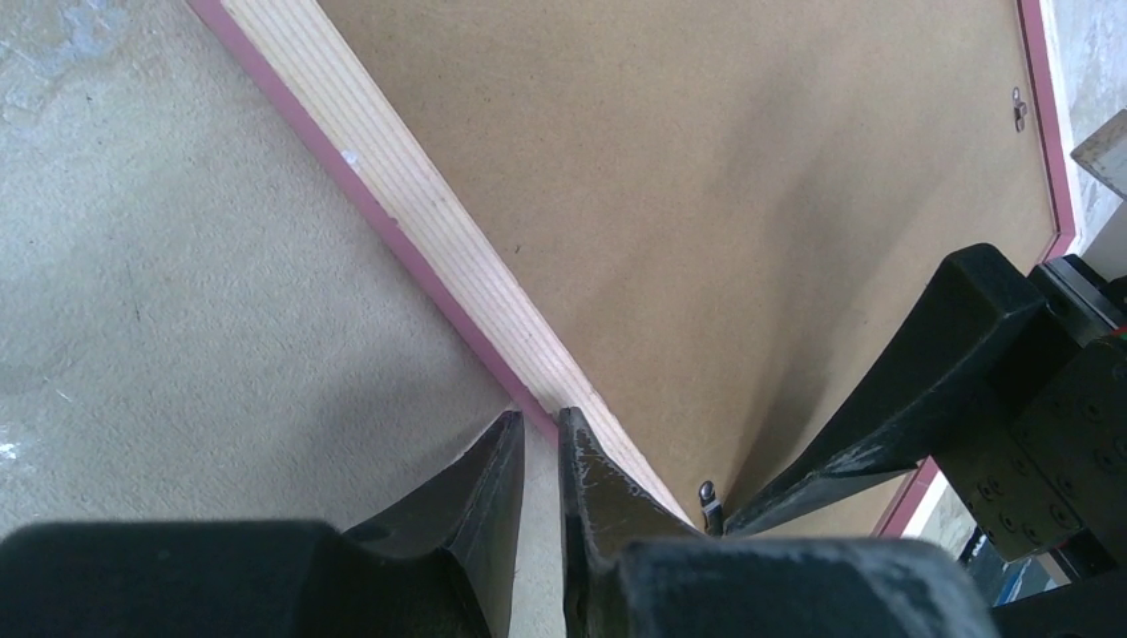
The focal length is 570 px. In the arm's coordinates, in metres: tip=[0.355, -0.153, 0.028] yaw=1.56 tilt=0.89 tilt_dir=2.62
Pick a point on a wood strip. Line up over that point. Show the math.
Wood strip: pixel (279, 33)
Spot straight below the gripper: (514, 408)
Gap right in the picture ~ -0.059 m
Gap up in the picture ~ 0.084 m
Picture right, in the arm's axes = (cos(yaw), sin(yaw)) = (cos(1.56), sin(1.56)) = (0.011, 1.000)
Picture up, in the arm's axes = (-sin(yaw), cos(yaw)) = (-1.000, 0.011)
Move = gap right * picture right + gap up * picture up = -0.059 * (0.011, 1.000) + 0.084 * (-1.000, 0.011) = (-0.085, -0.058) m
Goal = tip + move = (0.355, -0.153) + (-0.085, -0.058) = (0.270, -0.211) m
Distance to move = sqrt((-0.085)**2 + (-0.058)**2) = 0.103 m
Lined up to begin with (within 0.02 m)? 0.103 >= 0.02, so no
